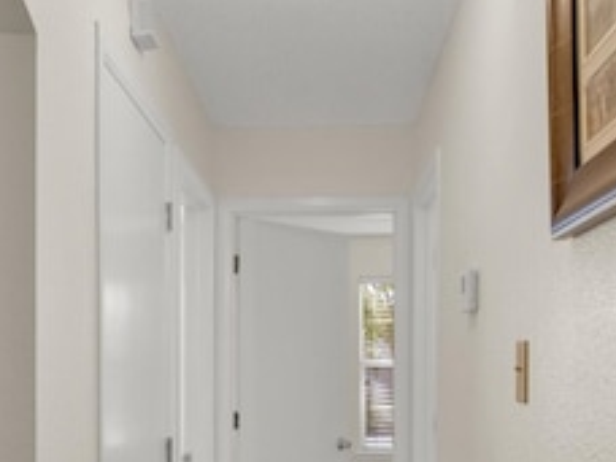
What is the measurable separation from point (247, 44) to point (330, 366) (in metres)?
1.90

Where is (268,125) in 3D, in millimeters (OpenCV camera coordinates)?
(-174, -450, 3893)

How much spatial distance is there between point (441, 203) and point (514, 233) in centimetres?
114

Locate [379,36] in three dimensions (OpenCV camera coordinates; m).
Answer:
(0.23, -0.62, 2.90)

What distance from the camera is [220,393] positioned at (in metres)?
3.69

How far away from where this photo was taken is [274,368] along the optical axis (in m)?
3.98

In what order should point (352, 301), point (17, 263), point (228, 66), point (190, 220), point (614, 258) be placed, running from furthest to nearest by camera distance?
point (352, 301)
point (190, 220)
point (228, 66)
point (17, 263)
point (614, 258)

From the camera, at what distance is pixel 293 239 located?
4.20 meters

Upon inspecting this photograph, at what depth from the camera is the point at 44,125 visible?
63.0 inches

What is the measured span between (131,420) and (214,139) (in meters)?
1.91

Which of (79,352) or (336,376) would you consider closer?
(79,352)

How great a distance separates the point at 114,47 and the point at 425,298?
1890 mm

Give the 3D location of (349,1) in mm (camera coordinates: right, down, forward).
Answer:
(125, -665, 2648)

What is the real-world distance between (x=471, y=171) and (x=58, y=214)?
114cm

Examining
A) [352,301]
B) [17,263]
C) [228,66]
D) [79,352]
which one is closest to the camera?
[17,263]

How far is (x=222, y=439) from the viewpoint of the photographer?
3659 mm

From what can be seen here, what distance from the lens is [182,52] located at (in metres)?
3.04

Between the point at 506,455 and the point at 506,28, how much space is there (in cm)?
92

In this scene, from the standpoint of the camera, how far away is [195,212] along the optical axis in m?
3.75

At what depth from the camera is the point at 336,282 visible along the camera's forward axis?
445cm

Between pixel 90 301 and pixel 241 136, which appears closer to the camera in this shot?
pixel 90 301

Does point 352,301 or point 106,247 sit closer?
point 106,247

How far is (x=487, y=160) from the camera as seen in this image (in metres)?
2.08
